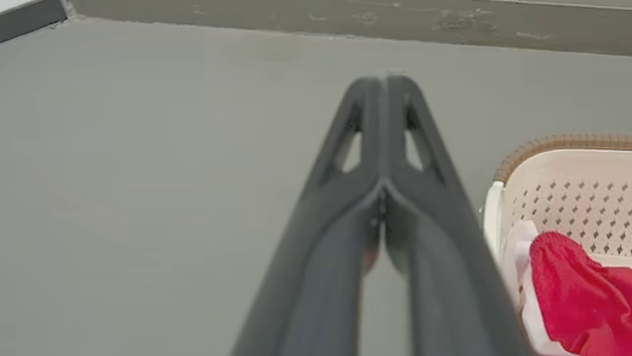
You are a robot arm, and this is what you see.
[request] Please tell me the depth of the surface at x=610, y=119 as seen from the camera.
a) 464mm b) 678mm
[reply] b
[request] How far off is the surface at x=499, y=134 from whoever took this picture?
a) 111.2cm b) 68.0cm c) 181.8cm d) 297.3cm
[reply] b
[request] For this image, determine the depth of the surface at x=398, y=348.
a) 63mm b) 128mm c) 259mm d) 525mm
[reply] d
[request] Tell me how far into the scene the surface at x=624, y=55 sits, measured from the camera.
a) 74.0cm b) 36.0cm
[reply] a
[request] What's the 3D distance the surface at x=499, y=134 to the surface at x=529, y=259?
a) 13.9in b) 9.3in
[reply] b
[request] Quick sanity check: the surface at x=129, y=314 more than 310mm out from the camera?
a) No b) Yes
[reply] b
